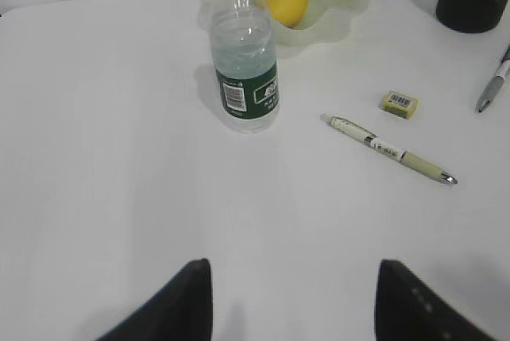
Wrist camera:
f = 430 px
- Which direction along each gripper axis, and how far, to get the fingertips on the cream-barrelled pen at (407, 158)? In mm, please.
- Go 116 millimeters to the right, 61 millimeters down and 299 millimeters forward.
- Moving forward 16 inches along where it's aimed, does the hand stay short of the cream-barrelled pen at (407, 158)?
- No.
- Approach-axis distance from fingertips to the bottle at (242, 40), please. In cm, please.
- Approximately 28.4 centimeters.
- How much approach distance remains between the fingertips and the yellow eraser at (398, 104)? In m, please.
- About 0.353 meters.
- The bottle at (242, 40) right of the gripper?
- No.
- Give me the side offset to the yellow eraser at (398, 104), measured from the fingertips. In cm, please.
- Maybe 11.5 centimeters to the right.
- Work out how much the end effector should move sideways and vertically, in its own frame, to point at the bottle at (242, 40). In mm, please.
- To line the gripper up with the bottle at (242, 40) in its own frame, it should move 39 millimeters to the left and 49 millimeters up.
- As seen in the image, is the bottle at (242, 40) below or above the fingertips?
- The bottle at (242, 40) appears above the fingertips in the image.
